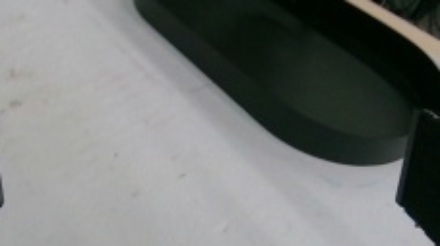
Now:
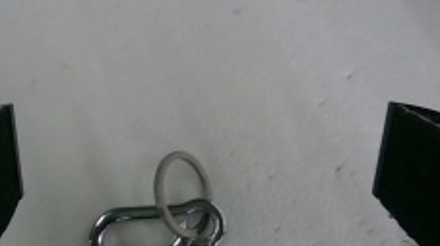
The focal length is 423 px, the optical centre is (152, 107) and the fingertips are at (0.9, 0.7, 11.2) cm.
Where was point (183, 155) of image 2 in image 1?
out of view
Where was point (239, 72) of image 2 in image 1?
[142, 241]
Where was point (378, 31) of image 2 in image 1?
[239, 191]
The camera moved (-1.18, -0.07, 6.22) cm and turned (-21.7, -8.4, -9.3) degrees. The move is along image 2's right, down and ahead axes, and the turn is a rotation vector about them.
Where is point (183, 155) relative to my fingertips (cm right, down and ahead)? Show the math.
Match in image 1: out of view, so can't triangulate
Depth ~ 16.3 cm
Right of the camera = (x - centre x) * depth / focal length = (183 - 152) * 16.3 / 423 = 1.2 cm
Down from the camera = (y - centre y) * depth / focal length = (155 - 107) * 16.3 / 423 = 1.8 cm
Offset = (right, down, depth) - fingertips = (1.2, 1.8, 16.3) - (0.9, 0.7, 11.2) = (0.3, 1.1, 5.1) cm
Between the fingers? no
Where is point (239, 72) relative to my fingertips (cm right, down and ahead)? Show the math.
Match in image 1: (142, 241)
Lens distortion: small
Corrected for the turn = (142, 241) rotated by (21.7, 8.4, 9.3) degrees = (196, 79)
Disparity in x = 196 - 239 = -43 px
Pixels from centre = 196 - 152 = 44 px
Depth = (focal length * move right - pixels from centre * move ahead) / disparity = (423 * (-1.18) - 44 * 6.22) / (-43) = (-499.14 - 273.68) / (-43) = -772.82 / (-43) = 18.0 cm
Right of the camera = (x - centre x) * depth / focal length = (239 - 152) * 18.0 / 423 = 3.7 cm
Down from the camera = (y - centre y) * depth / focal length = (72 - 107) * 18.0 / 423 = -1.5 cm
Offset = (right, down, depth) - fingertips = (3.7, -1.5, 18.0) - (0.9, 0.7, 11.2) = (2.8, -2.2, 6.8) cm
Between the fingers? no
